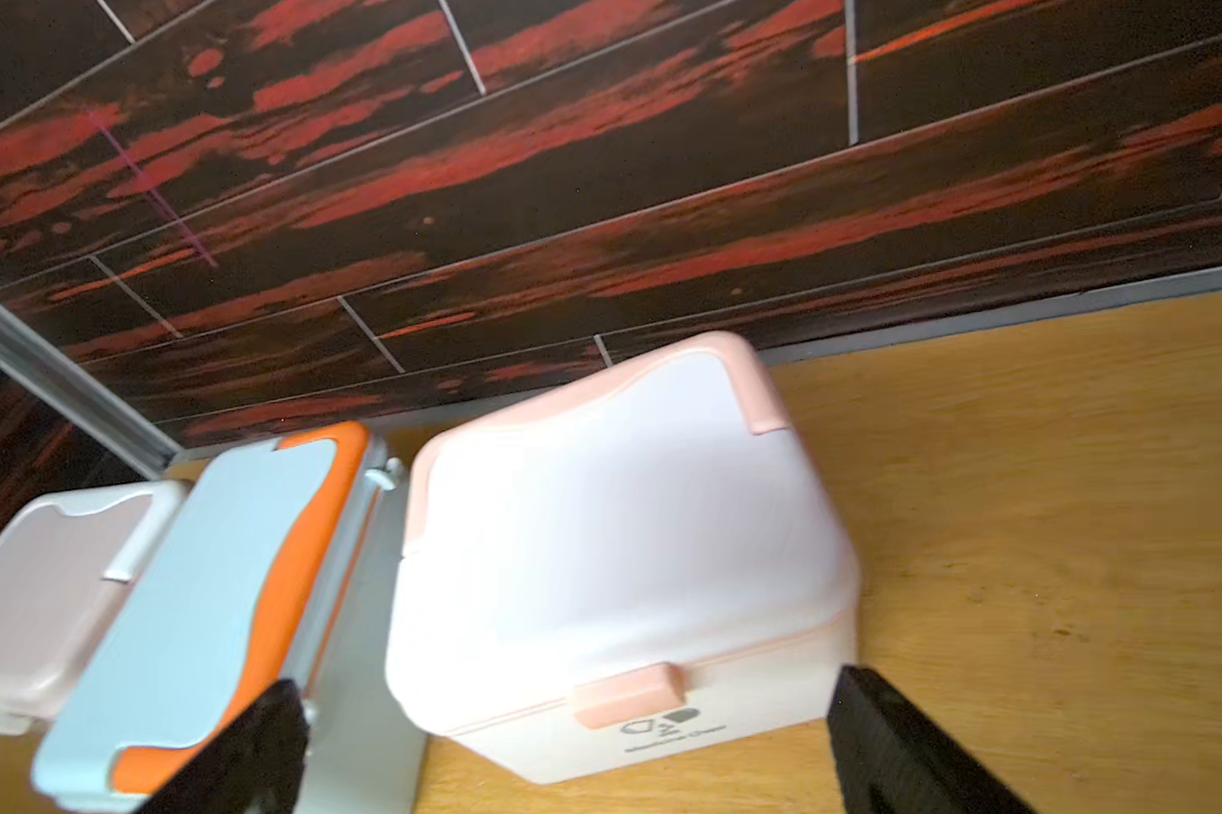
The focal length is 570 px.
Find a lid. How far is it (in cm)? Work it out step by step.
Pixel: (627, 535)
Endpoints: (391, 631), (811, 466)
Size in pixels = √((811 − 391)² + (631 − 466)²) = 451 px
True size ≈ 20.5 cm
Distance = focal length × true size ÷ size in pixels = 570 × 20.5 ÷ 451 = 25.9 cm
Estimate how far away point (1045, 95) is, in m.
0.345
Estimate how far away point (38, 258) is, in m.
0.575
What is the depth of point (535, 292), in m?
0.510
